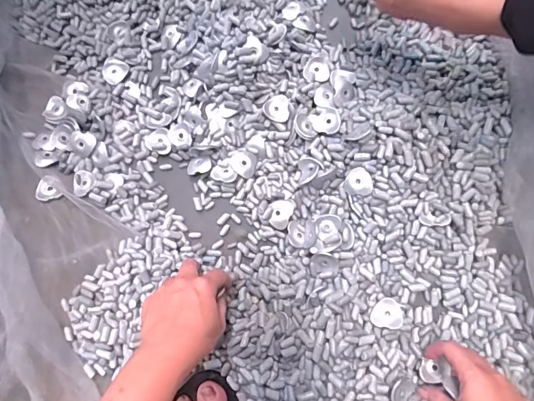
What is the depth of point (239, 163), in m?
0.54
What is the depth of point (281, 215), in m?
0.52
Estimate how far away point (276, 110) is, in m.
0.54
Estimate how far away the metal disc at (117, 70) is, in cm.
59.8
